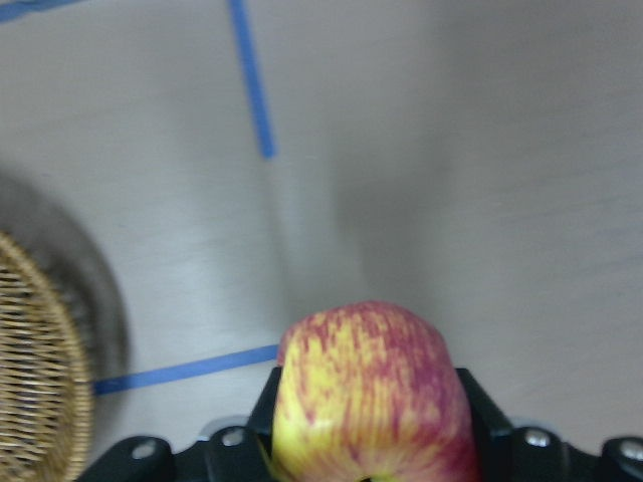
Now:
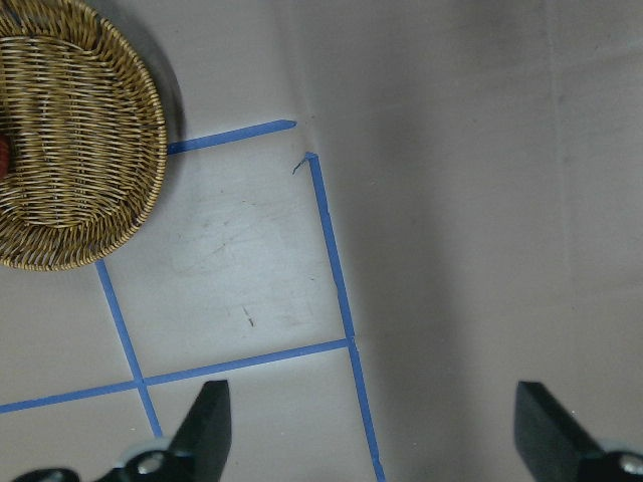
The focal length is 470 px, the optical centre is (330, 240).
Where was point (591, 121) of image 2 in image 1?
out of view
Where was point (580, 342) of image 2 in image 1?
out of view
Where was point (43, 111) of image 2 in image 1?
out of view
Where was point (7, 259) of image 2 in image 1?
out of view
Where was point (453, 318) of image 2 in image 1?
out of view
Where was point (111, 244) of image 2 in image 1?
out of view
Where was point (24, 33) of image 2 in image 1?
out of view
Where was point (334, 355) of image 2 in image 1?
out of view
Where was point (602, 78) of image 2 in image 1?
out of view
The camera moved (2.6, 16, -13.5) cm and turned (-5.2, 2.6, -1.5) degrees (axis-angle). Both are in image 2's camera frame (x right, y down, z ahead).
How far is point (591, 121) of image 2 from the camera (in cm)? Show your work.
Match in image 1: out of view, so can't triangulate
Depth by eye ≈ 45.3 cm
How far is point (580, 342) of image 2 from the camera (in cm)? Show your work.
Match in image 1: out of view, so can't triangulate
Depth by eye ≈ 51.9 cm
